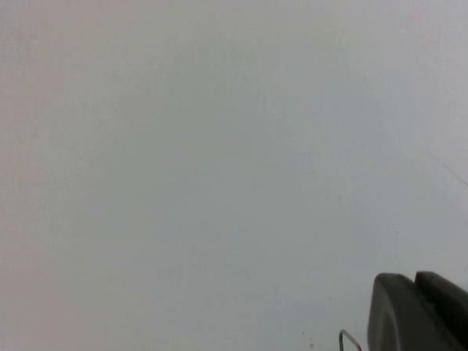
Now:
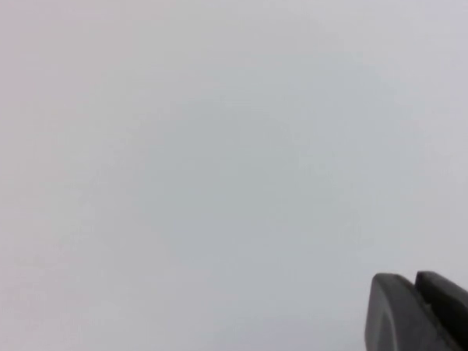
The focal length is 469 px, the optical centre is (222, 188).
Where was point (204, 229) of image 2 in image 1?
[213, 170]
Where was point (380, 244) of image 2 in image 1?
[347, 215]
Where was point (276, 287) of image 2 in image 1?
[259, 233]
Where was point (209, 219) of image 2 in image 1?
[219, 163]
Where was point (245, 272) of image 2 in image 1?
[237, 215]
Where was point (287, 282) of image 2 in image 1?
[269, 231]
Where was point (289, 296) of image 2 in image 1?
[268, 242]
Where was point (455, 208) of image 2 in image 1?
[408, 198]
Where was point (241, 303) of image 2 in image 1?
[228, 240]
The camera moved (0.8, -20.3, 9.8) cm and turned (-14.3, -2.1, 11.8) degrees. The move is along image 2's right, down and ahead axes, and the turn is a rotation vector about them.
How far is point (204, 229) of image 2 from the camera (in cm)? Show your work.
In image 1: (213, 170)
Lens distortion: small
Without the rotation = (213, 170) rotated by (14.3, 2.1, -11.8) degrees = (214, 51)
Disparity in y = 51 - 229 = -178 px
Pixels from centre = 51 - 188 = -137 px
Depth = (focal length * move down - pixels from centre * move ahead) / disparity = (469 * (-20.3) - (-137) * 9.8) / (-178) = (-9520.7 - (-1342.6)) / (-178) = -8178.1 / (-178) = 45.9 cm
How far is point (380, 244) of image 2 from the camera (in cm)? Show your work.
In image 1: (347, 215)
Lens distortion: small
Without the rotation = (347, 215) rotated by (14.3, 2.1, -11.8) degrees = (359, 68)
Disparity in y = 68 - 244 = -176 px
Pixels from centre = 68 - 188 = -120 px
Depth = (focal length * move down - pixels from centre * move ahead) / disparity = (469 * (-20.3) - (-120) * 9.8) / (-176) = (-9520.7 - (-1176)) / (-176) = -8344.7 / (-176) = 47.4 cm
